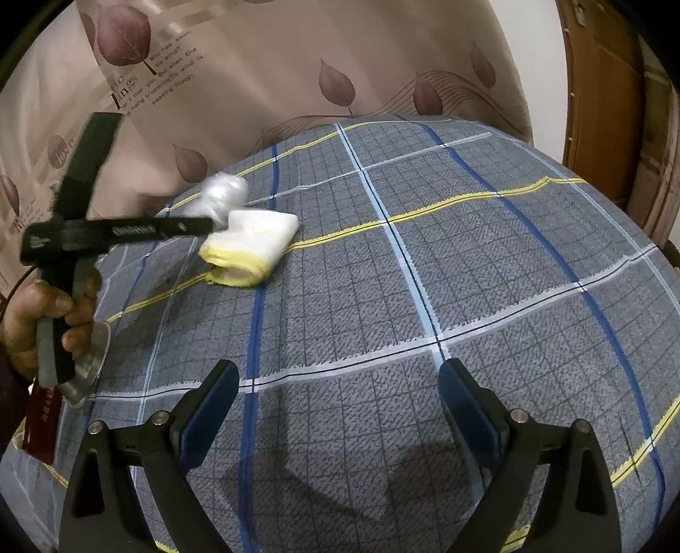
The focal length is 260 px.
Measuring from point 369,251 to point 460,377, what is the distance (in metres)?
0.114

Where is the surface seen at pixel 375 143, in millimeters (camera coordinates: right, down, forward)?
(46, -180, 288)

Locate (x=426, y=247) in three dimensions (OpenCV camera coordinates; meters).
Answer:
(0.059, -0.028, 0.167)

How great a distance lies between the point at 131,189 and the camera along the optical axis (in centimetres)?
35.0

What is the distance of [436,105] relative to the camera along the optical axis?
0.367 meters

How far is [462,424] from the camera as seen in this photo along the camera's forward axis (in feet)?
0.247

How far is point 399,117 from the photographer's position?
348mm

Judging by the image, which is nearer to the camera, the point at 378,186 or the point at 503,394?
the point at 503,394

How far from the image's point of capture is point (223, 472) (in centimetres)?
9.9

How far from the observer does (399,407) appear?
0.107 metres

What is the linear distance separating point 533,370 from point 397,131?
311 millimetres

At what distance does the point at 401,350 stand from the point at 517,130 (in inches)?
17.62

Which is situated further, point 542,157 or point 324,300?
point 542,157

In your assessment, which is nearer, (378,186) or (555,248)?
(555,248)

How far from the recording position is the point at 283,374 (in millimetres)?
133

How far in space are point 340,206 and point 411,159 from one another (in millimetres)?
102

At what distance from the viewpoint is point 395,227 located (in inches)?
7.46

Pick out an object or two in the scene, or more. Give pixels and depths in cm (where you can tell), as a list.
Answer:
- wooden door (604, 94)
- metal bowl (87, 362)
- beige leaf-print curtain (298, 64): 28.6 cm
- bag (221, 194)
- grey checked sheet (425, 277): 15.1 cm
